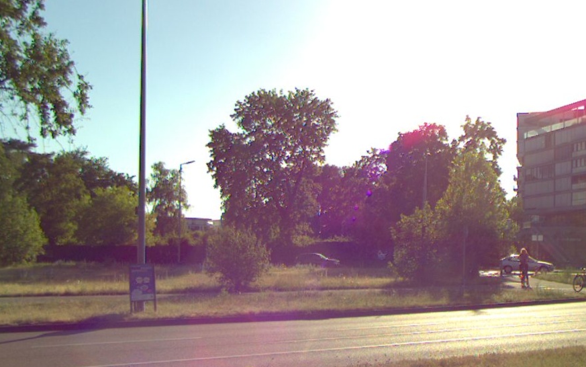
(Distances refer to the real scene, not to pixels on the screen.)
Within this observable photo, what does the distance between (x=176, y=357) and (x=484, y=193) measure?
30.6 metres

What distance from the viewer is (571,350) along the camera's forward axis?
25.2 ft

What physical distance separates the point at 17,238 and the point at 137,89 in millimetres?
37259

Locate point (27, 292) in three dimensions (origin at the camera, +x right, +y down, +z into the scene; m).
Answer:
(-8.21, 3.27, 20.93)

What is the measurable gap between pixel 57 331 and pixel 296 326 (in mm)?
4608

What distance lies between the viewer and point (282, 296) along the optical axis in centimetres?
1895

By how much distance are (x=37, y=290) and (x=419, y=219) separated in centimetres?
1701

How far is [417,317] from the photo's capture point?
48.4ft

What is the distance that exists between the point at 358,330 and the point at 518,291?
11.6 meters

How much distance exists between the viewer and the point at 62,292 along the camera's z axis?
2112 centimetres

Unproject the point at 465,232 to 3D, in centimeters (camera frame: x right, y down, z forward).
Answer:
(963, 261, 3616)

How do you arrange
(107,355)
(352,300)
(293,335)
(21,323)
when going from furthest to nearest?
1. (352,300)
2. (21,323)
3. (293,335)
4. (107,355)

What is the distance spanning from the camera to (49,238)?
7948cm

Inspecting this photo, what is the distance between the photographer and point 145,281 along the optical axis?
16601 millimetres

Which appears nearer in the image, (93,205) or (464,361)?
(464,361)

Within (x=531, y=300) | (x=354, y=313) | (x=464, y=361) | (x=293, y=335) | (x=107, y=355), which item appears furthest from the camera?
(x=531, y=300)

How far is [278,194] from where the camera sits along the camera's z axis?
78.3m

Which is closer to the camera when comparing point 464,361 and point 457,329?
point 464,361

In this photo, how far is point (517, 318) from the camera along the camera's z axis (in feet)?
45.2

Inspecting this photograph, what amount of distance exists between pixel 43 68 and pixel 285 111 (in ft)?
195

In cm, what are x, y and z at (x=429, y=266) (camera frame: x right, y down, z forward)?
(615, 357, 2916)

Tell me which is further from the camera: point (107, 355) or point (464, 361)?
point (107, 355)

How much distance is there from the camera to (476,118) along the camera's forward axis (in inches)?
2795
